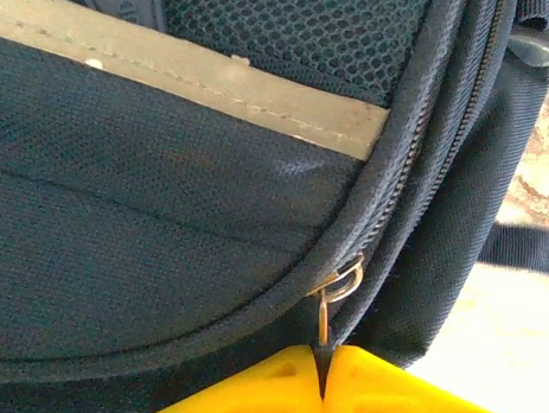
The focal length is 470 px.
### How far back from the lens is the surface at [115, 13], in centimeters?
roughly 8.4cm

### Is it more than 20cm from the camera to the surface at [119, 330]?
no

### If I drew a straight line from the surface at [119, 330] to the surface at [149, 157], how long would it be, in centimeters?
roughly 3.2cm

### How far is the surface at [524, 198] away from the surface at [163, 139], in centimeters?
roughly 20.9cm

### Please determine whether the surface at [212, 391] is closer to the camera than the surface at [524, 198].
yes

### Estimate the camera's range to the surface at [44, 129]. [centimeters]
roughly 8.6cm

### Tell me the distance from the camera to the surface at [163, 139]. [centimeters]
roughly 8.6cm

